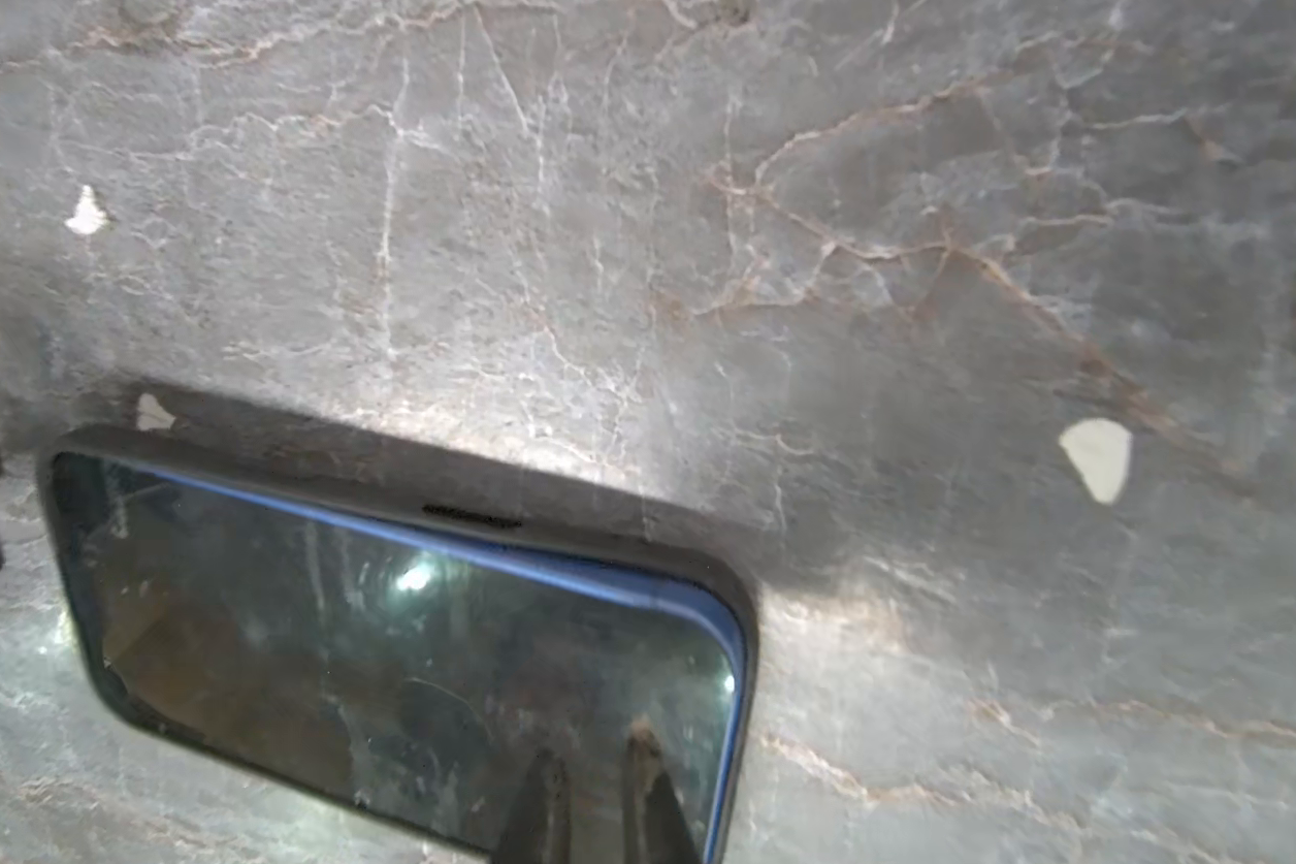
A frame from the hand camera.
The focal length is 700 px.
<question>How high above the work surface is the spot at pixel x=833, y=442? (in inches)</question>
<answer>0.0 inches</answer>
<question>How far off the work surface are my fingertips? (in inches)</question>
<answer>1.6 inches</answer>
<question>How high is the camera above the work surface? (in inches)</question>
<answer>4.5 inches</answer>
